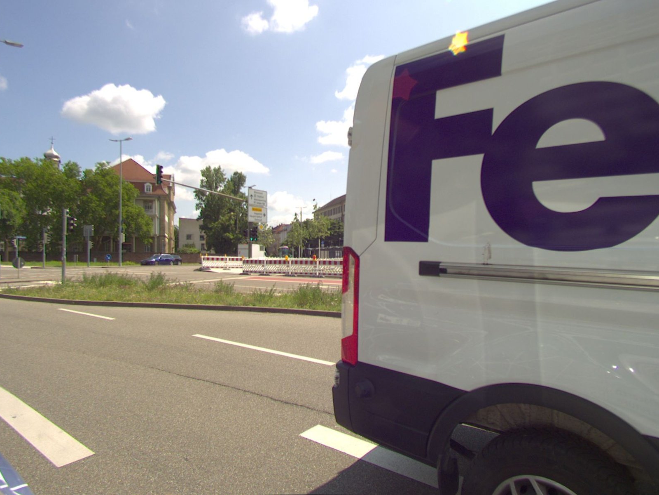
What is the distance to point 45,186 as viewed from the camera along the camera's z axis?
228 ft

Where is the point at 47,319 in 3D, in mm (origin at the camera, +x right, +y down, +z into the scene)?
(-6272, 1559, 8887)

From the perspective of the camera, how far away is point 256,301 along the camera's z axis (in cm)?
1059

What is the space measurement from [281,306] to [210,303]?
2134mm

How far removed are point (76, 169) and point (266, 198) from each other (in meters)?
63.0

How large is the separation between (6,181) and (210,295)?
77.6 meters

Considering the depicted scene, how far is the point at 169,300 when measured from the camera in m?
11.0

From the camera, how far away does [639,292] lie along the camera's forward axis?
1444 mm

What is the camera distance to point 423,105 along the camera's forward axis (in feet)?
6.49

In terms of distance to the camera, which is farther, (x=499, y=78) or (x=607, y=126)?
(x=499, y=78)

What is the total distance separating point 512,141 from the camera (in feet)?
5.68

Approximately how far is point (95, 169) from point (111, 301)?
76498 mm

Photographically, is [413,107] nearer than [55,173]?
Yes

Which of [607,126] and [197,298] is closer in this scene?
[607,126]

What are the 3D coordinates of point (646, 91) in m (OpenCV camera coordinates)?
(1.10, -0.52, 1.47)

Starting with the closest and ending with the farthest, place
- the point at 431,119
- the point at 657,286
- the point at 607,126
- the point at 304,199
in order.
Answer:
the point at 657,286 → the point at 607,126 → the point at 431,119 → the point at 304,199

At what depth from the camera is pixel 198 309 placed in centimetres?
1011

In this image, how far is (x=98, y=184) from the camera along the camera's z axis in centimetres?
7361

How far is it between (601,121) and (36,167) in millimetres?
90543

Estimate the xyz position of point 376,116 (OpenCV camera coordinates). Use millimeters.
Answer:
(239, -647, 2105)

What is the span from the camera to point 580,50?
5.24ft

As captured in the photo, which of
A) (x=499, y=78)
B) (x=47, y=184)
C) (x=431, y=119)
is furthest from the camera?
(x=47, y=184)

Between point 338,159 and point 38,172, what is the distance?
8716cm
